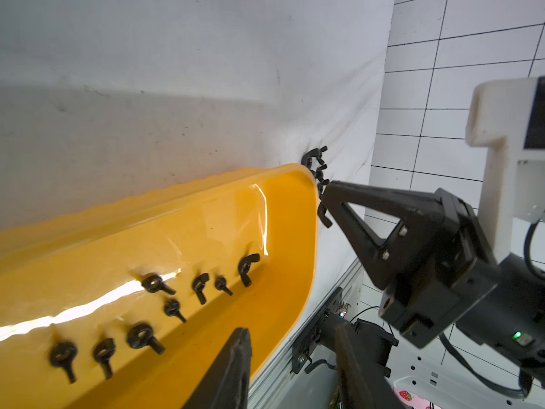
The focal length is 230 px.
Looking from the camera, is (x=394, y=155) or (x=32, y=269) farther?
(x=394, y=155)

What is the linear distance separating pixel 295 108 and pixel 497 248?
0.752ft

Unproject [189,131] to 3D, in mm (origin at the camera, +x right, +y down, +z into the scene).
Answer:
(-63, -53, 180)

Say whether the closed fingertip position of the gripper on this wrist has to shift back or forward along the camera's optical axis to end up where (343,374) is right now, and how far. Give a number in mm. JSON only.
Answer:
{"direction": "back", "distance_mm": 24}

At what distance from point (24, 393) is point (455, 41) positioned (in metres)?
0.718

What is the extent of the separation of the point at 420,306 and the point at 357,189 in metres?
0.081

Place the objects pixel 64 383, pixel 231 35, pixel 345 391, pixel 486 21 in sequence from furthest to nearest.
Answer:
1. pixel 486 21
2. pixel 231 35
3. pixel 64 383
4. pixel 345 391

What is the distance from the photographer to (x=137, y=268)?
0.537 feet

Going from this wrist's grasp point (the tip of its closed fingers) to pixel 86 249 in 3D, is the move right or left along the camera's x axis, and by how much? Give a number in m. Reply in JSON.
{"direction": "left", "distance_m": 0.113}

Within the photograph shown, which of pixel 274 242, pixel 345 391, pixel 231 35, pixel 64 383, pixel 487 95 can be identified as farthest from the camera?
pixel 274 242

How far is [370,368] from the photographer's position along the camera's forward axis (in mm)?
65

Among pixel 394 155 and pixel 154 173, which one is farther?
pixel 394 155

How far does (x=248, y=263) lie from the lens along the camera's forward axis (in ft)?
0.818

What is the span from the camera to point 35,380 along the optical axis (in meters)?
0.138

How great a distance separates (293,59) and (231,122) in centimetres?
11.3

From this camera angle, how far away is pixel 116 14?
132 mm

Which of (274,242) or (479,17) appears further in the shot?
(479,17)

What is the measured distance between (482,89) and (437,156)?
18.71 inches

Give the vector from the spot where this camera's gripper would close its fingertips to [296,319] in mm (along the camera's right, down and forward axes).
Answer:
(20, 61, 141)

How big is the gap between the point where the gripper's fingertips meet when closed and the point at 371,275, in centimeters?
9.5

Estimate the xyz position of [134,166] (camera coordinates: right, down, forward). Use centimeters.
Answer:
(-9.0, -2.4, 15.6)

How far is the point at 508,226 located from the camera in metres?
0.117

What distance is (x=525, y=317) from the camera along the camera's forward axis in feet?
0.409

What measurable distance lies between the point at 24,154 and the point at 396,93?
0.625 metres

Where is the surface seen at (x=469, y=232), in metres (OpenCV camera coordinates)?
(0.123, 0.016, 0.138)

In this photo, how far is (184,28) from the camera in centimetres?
16.1

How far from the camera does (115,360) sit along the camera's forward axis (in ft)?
0.548
